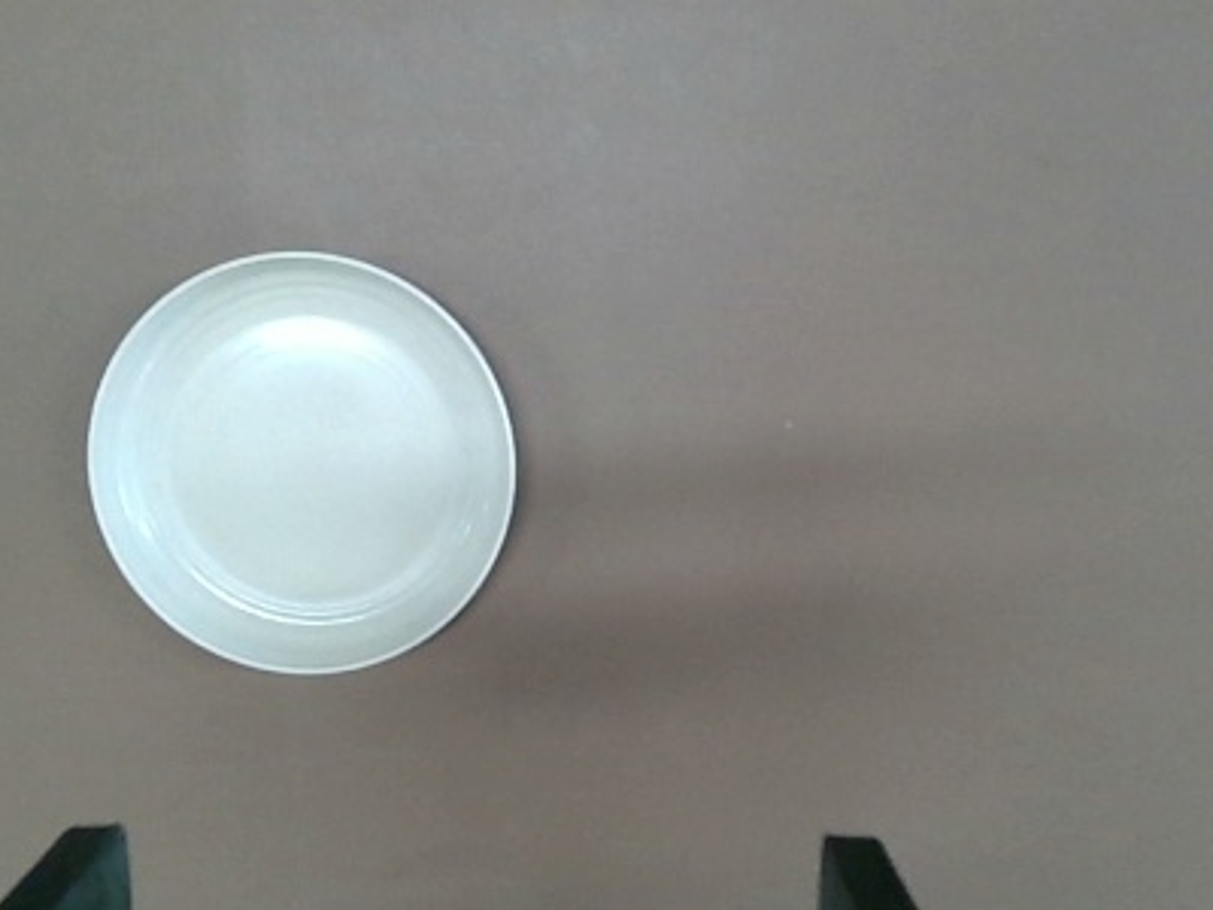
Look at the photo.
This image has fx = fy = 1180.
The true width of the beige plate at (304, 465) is 19.9 cm.
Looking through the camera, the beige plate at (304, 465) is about 56.3 cm away.
